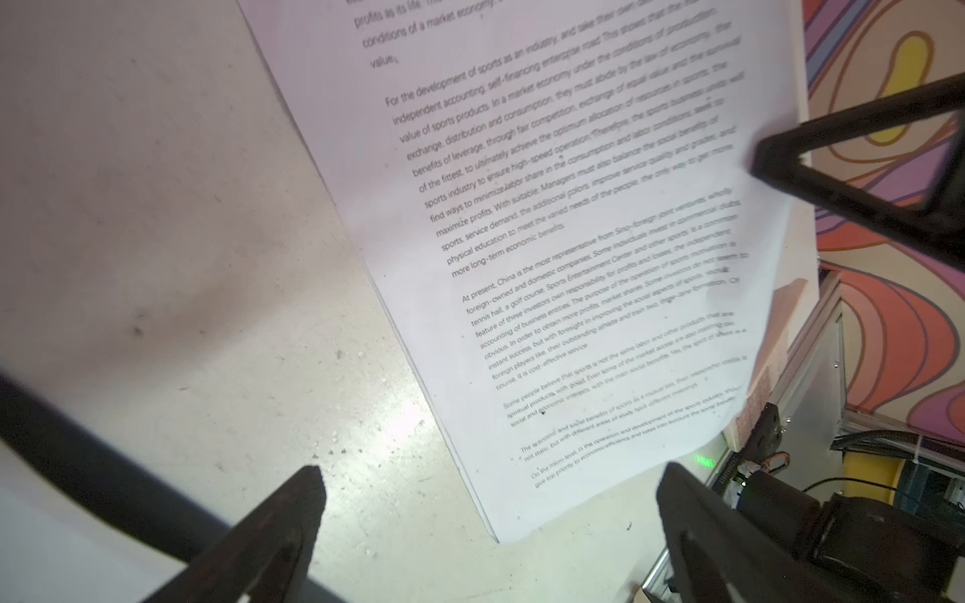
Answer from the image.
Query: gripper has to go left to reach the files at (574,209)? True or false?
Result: false
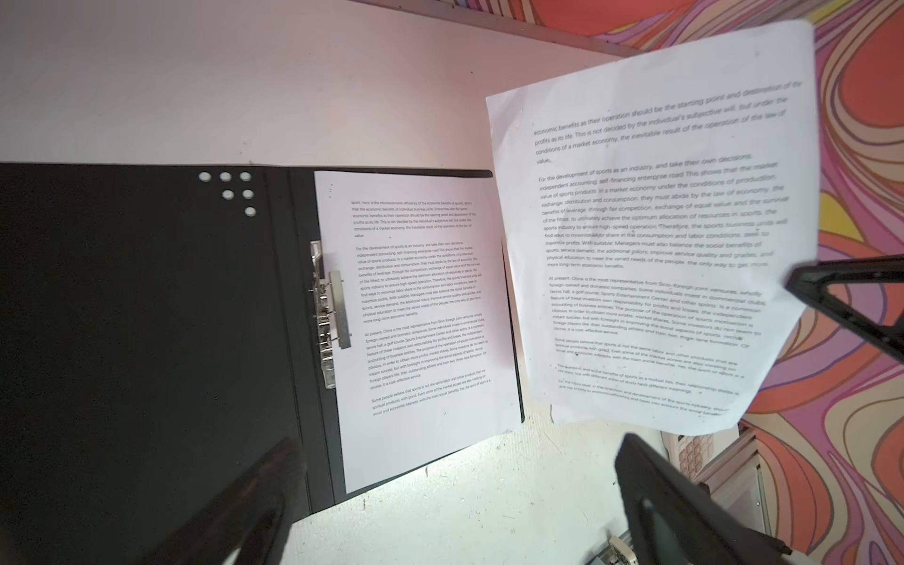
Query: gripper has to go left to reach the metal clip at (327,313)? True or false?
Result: true
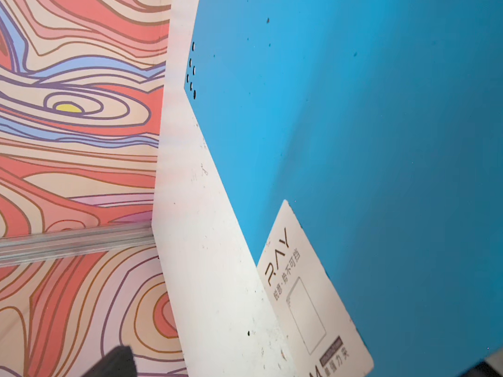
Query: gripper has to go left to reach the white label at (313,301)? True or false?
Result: false
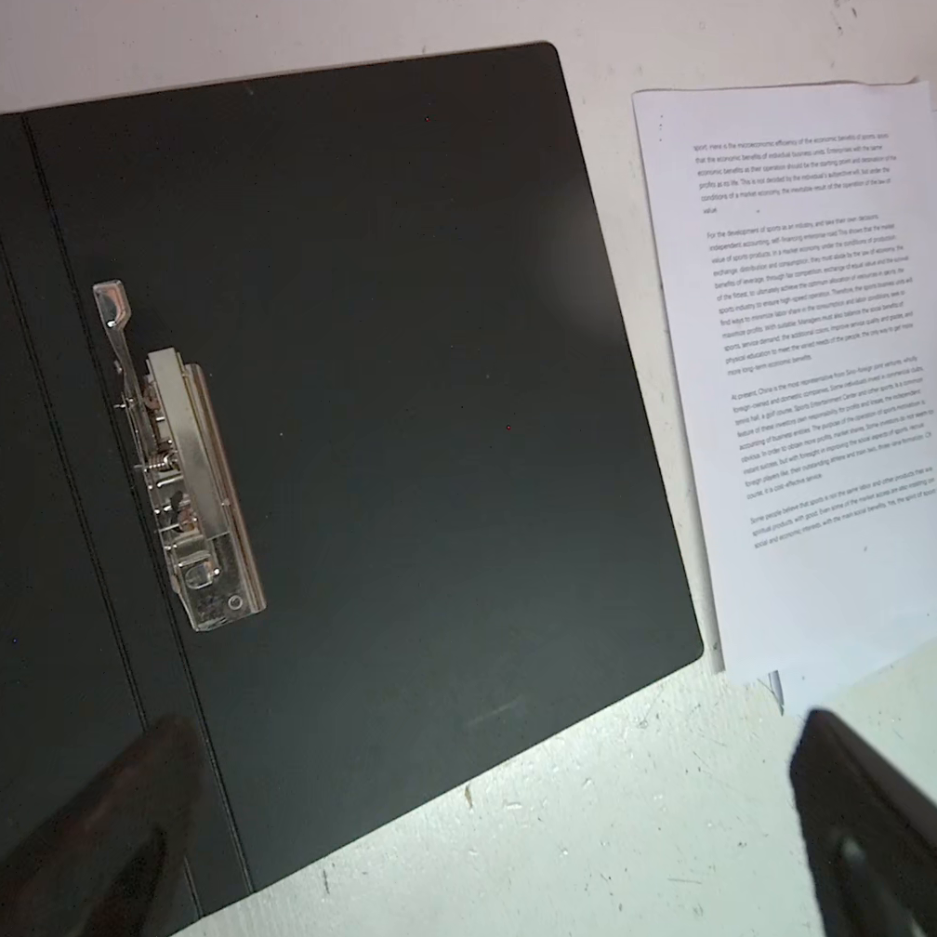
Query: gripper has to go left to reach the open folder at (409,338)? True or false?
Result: true
